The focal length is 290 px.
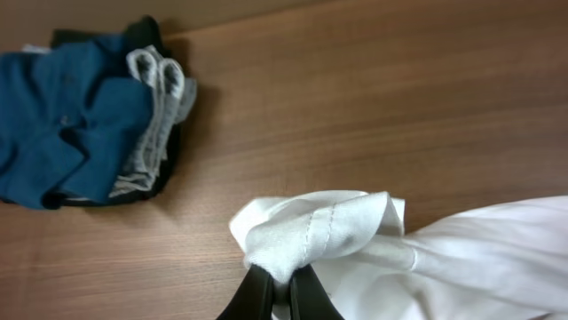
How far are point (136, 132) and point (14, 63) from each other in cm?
19.5

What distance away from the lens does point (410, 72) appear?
0.39 meters

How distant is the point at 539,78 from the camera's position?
1.163ft

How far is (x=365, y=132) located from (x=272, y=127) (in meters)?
0.12

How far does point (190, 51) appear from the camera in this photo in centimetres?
48.0

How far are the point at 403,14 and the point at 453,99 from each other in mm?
154

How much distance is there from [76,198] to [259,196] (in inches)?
9.41

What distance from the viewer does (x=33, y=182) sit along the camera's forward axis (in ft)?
1.04

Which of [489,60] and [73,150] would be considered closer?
[73,150]

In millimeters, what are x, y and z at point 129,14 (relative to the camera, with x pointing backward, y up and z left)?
(-458, 235, 250)

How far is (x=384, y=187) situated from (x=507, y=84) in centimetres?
20.6

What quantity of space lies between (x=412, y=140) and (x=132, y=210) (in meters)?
0.39

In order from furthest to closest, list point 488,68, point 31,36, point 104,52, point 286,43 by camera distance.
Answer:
1. point 31,36
2. point 286,43
3. point 488,68
4. point 104,52

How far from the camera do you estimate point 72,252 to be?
15.62 inches

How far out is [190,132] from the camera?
42.6cm

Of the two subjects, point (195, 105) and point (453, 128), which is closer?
point (453, 128)

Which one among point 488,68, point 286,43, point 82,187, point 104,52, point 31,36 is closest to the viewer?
point 82,187

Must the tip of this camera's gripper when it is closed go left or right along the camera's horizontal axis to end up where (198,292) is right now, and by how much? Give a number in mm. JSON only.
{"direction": "left", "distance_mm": 103}

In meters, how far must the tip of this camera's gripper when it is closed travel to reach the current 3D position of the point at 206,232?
0.30

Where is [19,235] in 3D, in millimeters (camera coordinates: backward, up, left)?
(-423, -110, 392)

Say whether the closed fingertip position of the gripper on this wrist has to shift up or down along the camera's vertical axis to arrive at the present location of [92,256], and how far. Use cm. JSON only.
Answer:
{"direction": "down", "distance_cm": 9.7}

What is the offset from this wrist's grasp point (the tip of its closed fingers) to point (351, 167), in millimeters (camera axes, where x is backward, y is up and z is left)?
(-268, 25, -85)

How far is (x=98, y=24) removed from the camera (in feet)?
1.55

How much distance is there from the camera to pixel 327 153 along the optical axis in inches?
14.77

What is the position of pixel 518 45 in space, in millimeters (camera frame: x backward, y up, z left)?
(-374, 151, -308)

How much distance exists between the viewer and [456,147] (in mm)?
346

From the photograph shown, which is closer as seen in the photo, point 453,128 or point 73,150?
point 73,150
